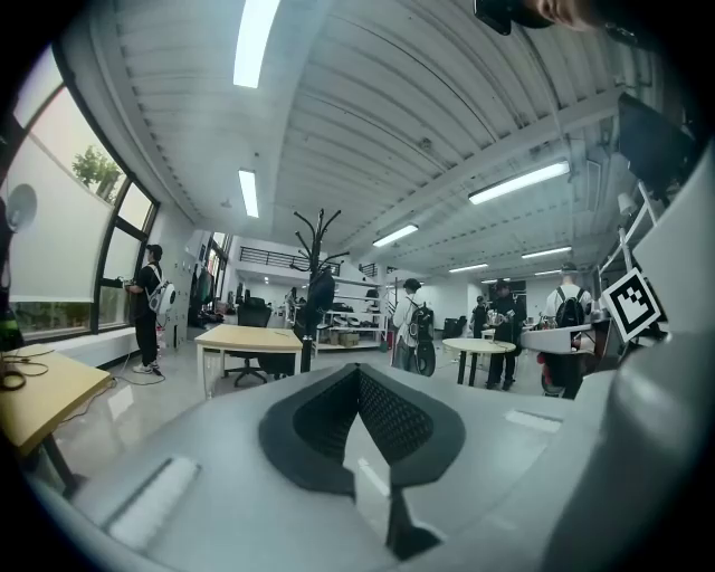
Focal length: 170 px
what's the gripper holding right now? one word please nothing
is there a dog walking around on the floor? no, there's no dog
If you stretched a string from the stand at pixel <306, 351> straight to the point at <378, 188>, how long would it be? Tell me briefly. Close to 2.31m.
Let me know the depth of the point at <459, 227>. Tell me briefly. Depth: 2.96m.
What distance separates the stand at pixel <306, 351> from the camera? Answer in a sentence. That's 0.87m.
please estimate depth for the point at <378, 188>
Tell me briefly. 2.24m, roughly.
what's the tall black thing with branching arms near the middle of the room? a coat rack
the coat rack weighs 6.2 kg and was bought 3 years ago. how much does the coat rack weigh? the coat rack weighs 6.2 kg.
